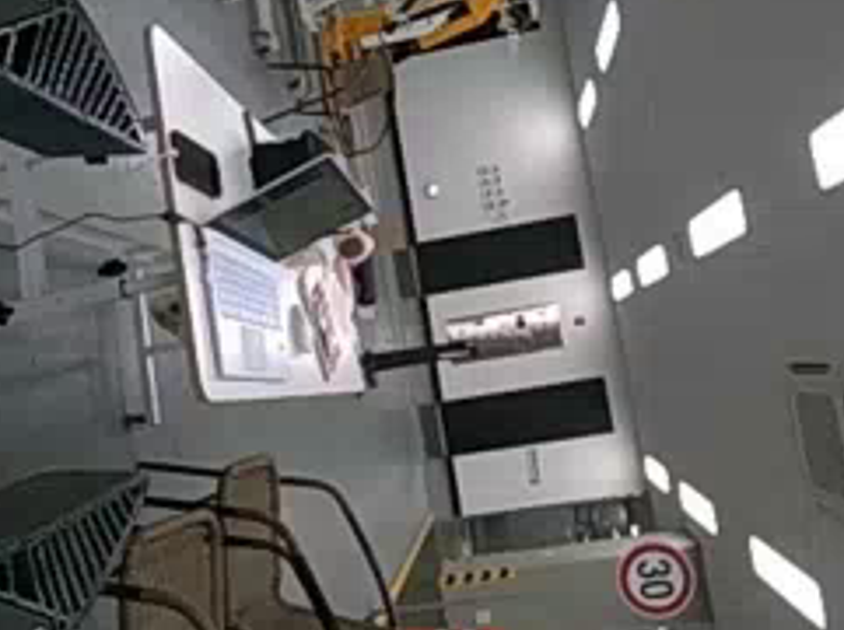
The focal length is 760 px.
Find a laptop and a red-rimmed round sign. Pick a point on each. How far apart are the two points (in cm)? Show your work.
Laptop: pixel (250, 281), depth ≈ 136.6 cm
Red-rimmed round sign: pixel (656, 572), depth ≈ 456.3 cm
Offset in the image plane ≈ 243.3 cm
Depth offset = 456.3 - 136.6 = 319.7 cm
Distance = √(offset in the image plane² + depth offset²) = √(243.3² + 319.7²) = 401.7 cm
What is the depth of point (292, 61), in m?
5.104
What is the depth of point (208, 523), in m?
1.659
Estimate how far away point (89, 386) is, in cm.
210.7
